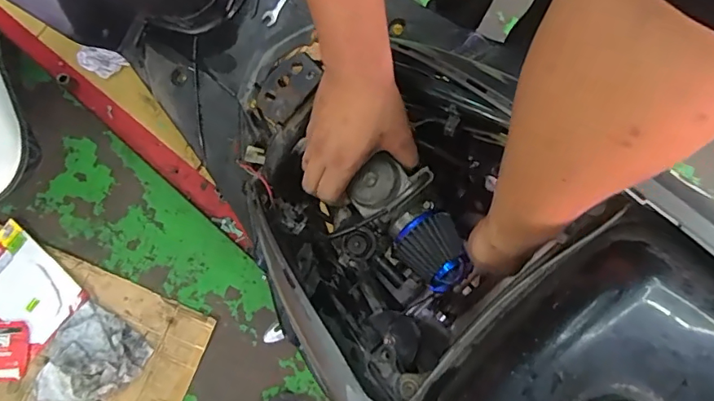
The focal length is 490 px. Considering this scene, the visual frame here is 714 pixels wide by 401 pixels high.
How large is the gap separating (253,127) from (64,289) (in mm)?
712

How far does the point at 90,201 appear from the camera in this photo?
1.174 meters

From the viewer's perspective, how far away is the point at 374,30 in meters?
0.400

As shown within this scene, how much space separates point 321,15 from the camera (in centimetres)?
39.4

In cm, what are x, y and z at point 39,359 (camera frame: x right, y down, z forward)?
(-70.9, 35.3, 111.4)

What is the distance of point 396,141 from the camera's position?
46.0cm

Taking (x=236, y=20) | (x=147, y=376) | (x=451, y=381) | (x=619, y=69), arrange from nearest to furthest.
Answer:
(x=619, y=69) < (x=451, y=381) < (x=236, y=20) < (x=147, y=376)

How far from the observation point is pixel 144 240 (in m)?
1.150

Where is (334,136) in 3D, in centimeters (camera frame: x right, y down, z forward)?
(-2.0, -5.9, 44.7)

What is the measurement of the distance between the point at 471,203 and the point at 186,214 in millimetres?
804

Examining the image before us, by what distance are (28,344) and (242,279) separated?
19.46 inches

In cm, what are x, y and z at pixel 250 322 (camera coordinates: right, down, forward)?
(-23.9, 27.3, 111.8)

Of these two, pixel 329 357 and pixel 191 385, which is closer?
pixel 329 357

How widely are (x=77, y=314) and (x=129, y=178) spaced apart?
32.6 centimetres

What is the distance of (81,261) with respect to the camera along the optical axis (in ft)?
3.773

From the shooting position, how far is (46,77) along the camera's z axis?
120.4 cm

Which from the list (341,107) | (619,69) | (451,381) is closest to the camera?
(619,69)

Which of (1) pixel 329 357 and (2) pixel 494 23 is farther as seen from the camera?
(2) pixel 494 23

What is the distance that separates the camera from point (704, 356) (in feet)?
0.929

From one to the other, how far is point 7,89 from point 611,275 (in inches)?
43.59

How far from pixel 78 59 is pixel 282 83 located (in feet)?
2.410

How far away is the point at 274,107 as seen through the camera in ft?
1.651

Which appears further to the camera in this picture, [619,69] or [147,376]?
[147,376]
